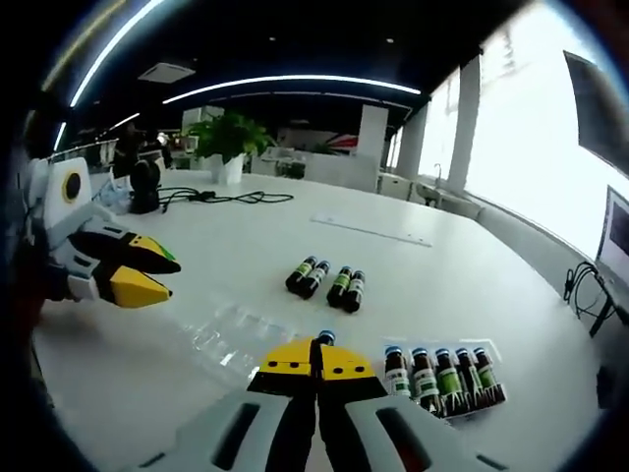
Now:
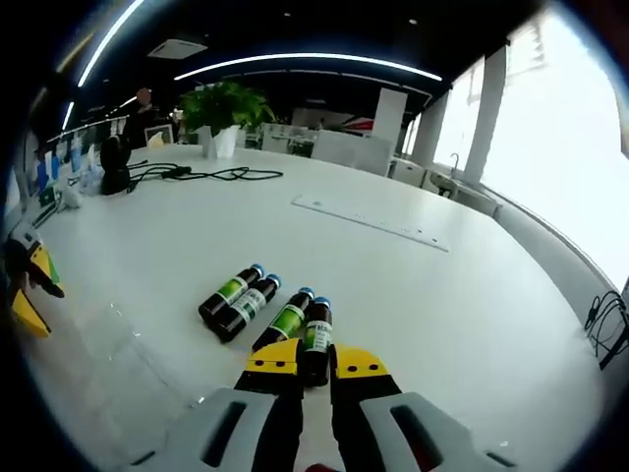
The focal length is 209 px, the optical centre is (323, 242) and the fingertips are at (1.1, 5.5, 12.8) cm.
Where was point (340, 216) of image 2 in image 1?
[352, 228]
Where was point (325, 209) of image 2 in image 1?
[338, 223]
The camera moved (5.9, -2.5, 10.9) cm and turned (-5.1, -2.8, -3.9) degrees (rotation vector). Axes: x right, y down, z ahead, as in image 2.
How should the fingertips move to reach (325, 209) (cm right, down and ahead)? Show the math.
In image 1: (338, 223)
Lens distortion: small
With the camera's turn undone = (338, 223) rotated by (5.1, 2.8, 3.9) degrees = (350, 205)
Parallax in x = 350 - 325 = 25 px
Pixels from centre = 350 - 323 = 27 px
Depth = (focal length * move right - pixels from centre * move ahead) / parallax = (209 * 5.9 - 27 * 10.9) / 25 = (1233.1 - 294.3) / 25 = 938.8 / 25 = 37.6 cm
Right of the camera = (x - centre x) * depth / focal length = (325 - 323) * 37.6 / 209 = 0.4 cm
Down from the camera = (y - centre y) * depth / focal length = (209 - 242) * 37.6 / 209 = -5.9 cm
Offset = (right, down, depth) - fingertips = (0.4, -5.9, 37.6) - (1.1, 5.5, 12.8) = (-0.7, -11.4, 24.8) cm
Would closing now pinch that exact spot? no
